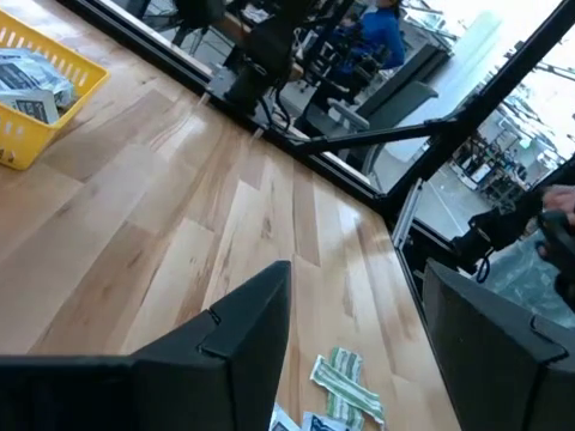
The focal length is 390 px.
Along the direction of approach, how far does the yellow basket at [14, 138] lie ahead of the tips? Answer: 19.3 cm along the approach axis.
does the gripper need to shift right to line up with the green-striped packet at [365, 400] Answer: yes
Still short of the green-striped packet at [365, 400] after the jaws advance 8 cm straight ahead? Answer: yes
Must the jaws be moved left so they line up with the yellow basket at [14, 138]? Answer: yes
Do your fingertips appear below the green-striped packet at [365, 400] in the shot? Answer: No.
